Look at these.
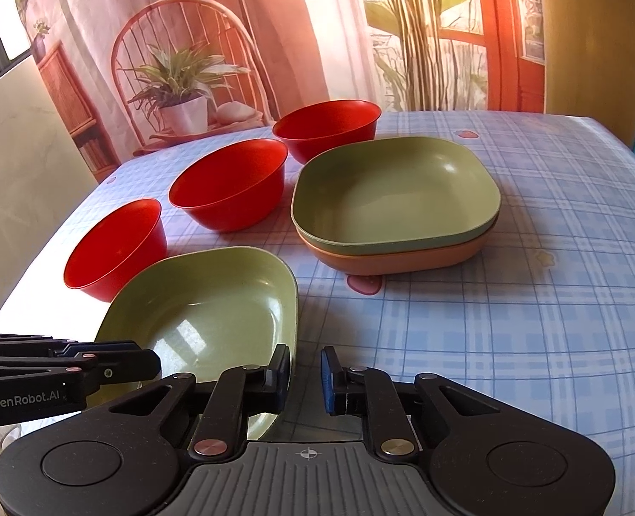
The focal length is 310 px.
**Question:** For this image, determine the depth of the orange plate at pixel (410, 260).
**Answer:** 18.5 cm

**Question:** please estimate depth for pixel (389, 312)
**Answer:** 19.5 cm

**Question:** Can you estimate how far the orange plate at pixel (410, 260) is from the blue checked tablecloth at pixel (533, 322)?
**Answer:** 9.0 cm

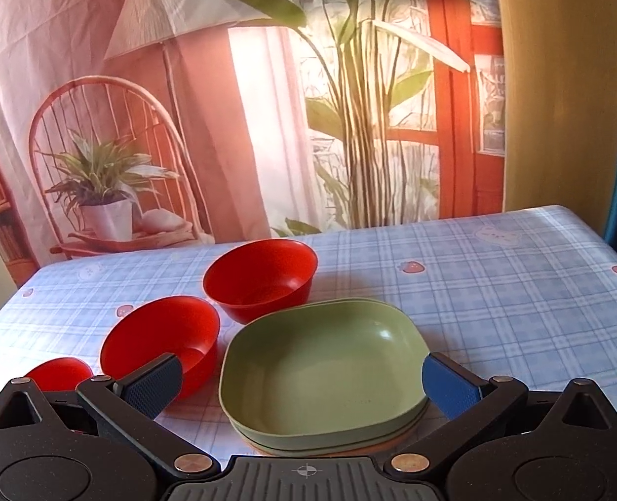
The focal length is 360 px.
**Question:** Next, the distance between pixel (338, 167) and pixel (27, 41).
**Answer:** 67.9 cm

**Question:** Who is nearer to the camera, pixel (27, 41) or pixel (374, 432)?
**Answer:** pixel (374, 432)

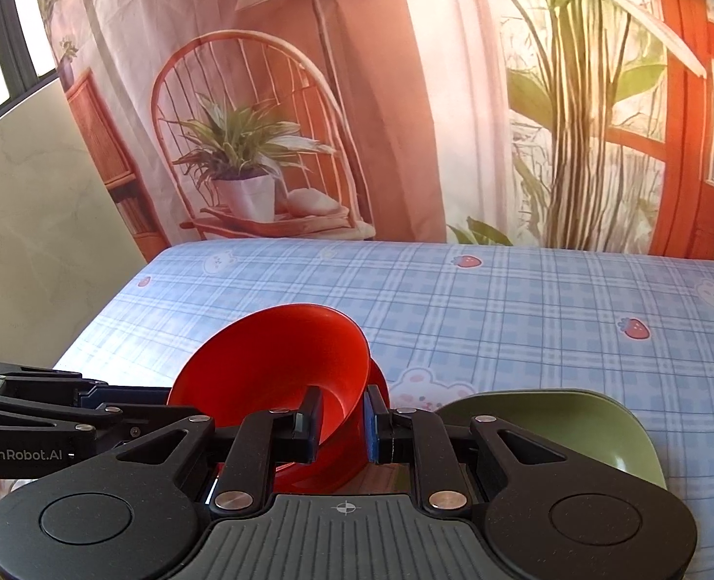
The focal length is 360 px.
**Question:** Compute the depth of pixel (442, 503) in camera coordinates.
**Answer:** 5.4 cm

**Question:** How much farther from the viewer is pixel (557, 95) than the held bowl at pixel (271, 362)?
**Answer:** 10.5 cm

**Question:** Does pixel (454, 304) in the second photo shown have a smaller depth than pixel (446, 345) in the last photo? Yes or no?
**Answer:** no

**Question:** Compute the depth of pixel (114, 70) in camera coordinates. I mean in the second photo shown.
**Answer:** 51.8 cm

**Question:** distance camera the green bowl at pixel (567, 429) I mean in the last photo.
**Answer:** 18.6 cm

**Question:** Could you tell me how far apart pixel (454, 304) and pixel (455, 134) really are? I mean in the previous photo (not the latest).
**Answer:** 27.7 cm

